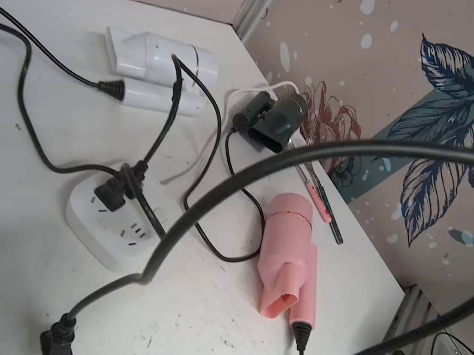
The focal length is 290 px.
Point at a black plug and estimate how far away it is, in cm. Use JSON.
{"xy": [57, 338], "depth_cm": 21.0}
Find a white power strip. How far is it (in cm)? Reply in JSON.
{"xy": [120, 238], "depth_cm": 27.9}
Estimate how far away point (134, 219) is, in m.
0.297
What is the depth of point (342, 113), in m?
0.649
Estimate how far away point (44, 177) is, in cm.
29.5
